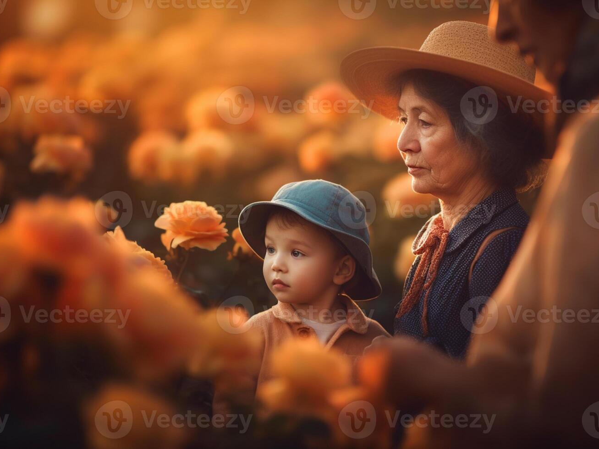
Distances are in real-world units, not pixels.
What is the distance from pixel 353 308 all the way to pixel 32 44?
7.87ft

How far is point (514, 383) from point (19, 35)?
3.85m

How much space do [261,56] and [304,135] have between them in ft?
2.07

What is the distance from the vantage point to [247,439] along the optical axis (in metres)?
0.95

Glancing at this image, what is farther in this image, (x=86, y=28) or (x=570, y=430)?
(x=86, y=28)

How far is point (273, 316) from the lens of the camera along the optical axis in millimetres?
2275

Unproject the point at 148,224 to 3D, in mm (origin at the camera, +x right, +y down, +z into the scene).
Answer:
(-607, 1, 2916)

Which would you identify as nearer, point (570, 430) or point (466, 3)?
point (570, 430)

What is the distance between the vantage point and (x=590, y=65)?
42.0 inches

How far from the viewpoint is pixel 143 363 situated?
861mm

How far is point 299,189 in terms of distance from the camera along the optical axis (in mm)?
2247

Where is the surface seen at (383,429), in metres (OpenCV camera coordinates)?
(0.12, 0.28, 0.98)

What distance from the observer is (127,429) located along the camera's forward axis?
846 millimetres

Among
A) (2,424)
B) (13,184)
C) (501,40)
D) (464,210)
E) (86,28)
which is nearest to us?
(2,424)

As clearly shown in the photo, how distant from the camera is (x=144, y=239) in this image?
2.77 metres

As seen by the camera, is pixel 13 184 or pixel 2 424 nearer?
pixel 2 424

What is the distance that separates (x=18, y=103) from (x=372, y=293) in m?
1.64

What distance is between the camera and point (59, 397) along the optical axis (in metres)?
0.87

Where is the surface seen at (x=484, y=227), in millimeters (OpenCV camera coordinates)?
(521, 10, 2007)

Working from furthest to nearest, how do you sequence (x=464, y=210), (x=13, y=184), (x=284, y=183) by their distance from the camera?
1. (x=284, y=183)
2. (x=13, y=184)
3. (x=464, y=210)

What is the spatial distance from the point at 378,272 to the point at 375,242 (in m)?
0.23

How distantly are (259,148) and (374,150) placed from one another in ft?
2.06

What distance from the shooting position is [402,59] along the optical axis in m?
2.14
